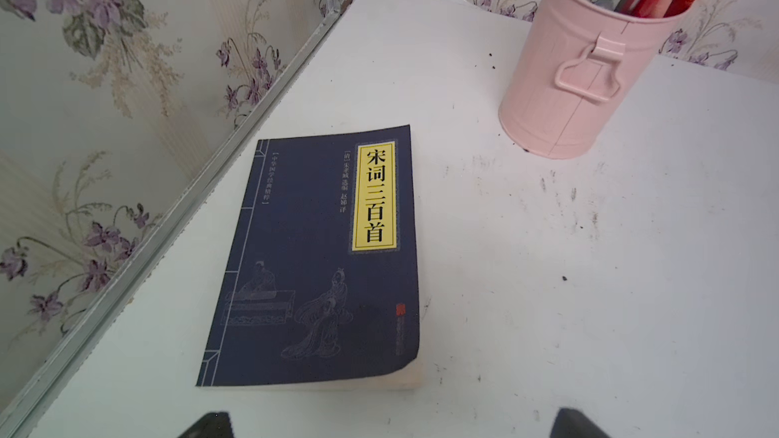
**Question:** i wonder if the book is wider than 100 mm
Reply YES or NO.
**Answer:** YES

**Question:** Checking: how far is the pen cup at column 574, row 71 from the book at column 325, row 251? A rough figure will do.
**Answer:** approximately 207 mm

